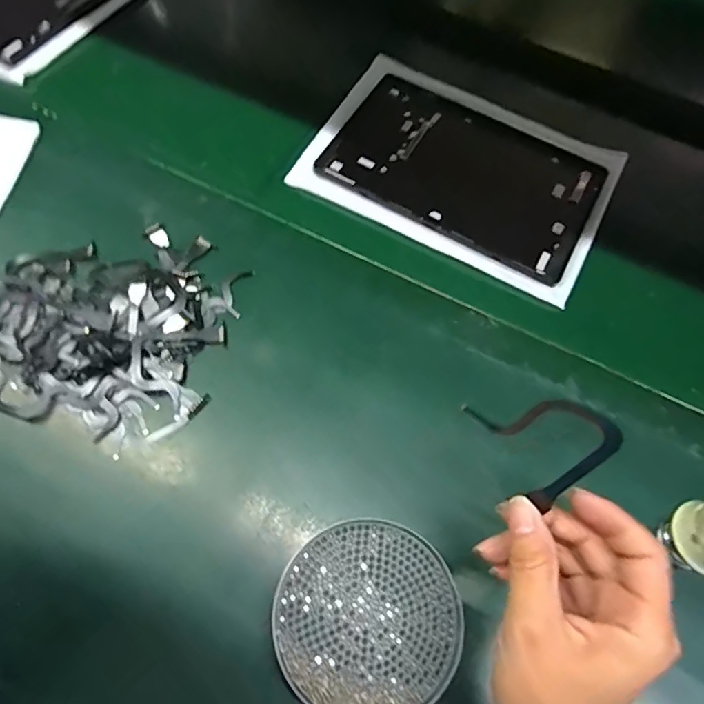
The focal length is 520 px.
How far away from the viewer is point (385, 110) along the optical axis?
0.528 m

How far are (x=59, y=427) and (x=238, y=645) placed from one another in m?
0.192

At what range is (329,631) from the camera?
314 millimetres

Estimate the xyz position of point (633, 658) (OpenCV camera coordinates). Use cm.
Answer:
(11.3, 12.3, 20.9)

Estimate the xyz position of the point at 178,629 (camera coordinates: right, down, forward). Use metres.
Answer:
(-0.114, 0.182, 0.338)

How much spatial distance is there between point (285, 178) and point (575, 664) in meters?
0.415

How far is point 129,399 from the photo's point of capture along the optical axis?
372 mm

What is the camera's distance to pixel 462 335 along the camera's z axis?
411 millimetres

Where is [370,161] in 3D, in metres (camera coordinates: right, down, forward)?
(0.017, -0.179, 0.492)

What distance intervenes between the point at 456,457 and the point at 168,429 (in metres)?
0.208

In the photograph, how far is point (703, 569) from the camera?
252mm

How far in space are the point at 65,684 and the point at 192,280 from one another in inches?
11.05

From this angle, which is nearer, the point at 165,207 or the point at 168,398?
the point at 168,398

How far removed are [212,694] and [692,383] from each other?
1.372 ft

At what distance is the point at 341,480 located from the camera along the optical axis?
0.382 m

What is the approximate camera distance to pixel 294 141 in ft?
1.621

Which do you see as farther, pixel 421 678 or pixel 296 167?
pixel 296 167

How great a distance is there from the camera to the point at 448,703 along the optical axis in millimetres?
299

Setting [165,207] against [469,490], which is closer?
[469,490]

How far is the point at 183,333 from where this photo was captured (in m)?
0.392

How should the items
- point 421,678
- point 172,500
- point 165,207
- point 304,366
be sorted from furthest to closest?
point 165,207 → point 304,366 → point 172,500 → point 421,678

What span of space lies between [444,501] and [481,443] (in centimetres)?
5.0

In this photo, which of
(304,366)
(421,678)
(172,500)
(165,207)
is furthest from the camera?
(165,207)
